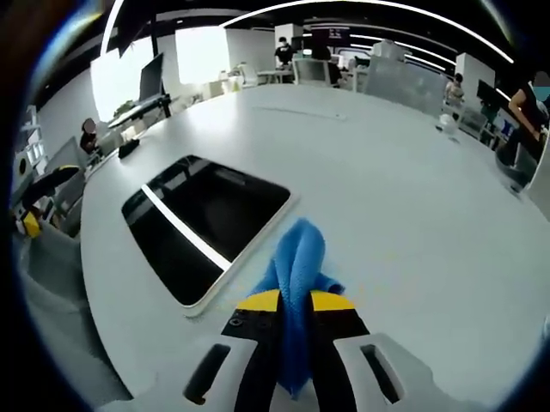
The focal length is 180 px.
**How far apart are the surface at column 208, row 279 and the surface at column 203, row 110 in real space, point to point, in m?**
0.680 m.

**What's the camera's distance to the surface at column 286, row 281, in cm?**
10.7 cm.

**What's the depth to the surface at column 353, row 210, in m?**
0.180 m.

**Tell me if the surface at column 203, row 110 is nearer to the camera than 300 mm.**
No.

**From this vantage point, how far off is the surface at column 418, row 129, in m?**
0.402 m.

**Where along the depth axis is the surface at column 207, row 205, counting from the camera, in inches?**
7.4 in.

